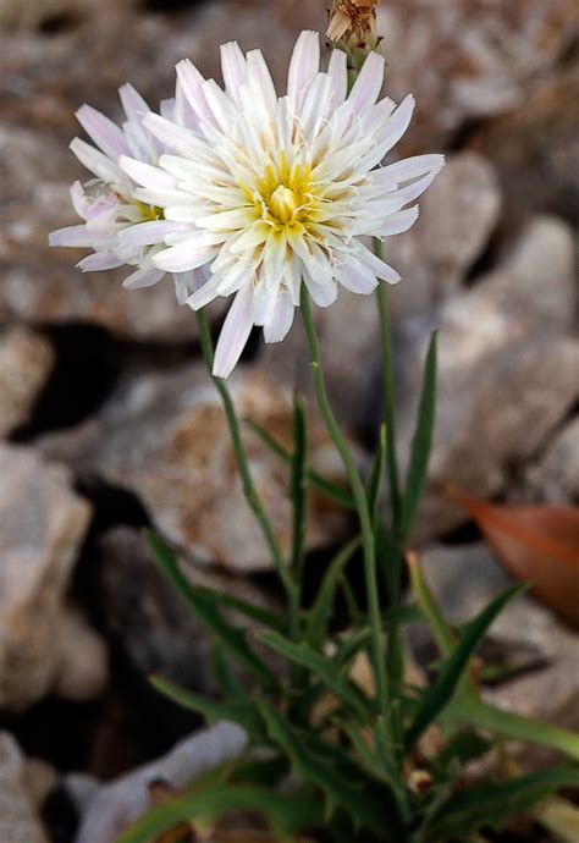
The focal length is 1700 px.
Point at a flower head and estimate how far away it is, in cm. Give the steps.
Location: (279, 186)
Edge pixels: (188, 301), (384, 61)
Size in the image = sqrt((384 - 188)^2 + (301 - 61)^2) = 310 px
Actual size: about 3.6 cm
Distance from the camera = focal length * actual size / size in the image = 1700 * 3.6 / 310 = 19.7 cm
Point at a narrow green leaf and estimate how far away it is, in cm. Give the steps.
Location: (419, 446)
Edge pixels: (404, 541), (436, 336)
Size in the image = sqrt((436 - 404)^2 + (541 - 336)^2) = 207 px
Actual size: about 3.1 cm
Distance from the camera = focal length * actual size / size in the image = 1700 * 3.1 / 207 = 25.5 cm
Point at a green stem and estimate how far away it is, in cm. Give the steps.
Location: (392, 480)
Edge pixels: (381, 242), (396, 686)
Size in the image = sqrt((396 - 381)^2 + (686 - 242)^2) = 444 px
Actual size: about 6.8 cm
Distance from the camera = focal length * actual size / size in the image = 1700 * 6.8 / 444 = 26.0 cm
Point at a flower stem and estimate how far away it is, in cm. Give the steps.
Location: (359, 501)
Edge pixels: (304, 285), (385, 714)
Size in the image = sqrt((385 - 304)^2 + (714 - 285)^2) = 437 px
Actual size: about 5.4 cm
Distance from the camera = focal length * actual size / size in the image = 1700 * 5.4 / 437 = 21.0 cm
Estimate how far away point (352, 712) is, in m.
0.26
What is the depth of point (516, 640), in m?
0.31
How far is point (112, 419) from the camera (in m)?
0.35
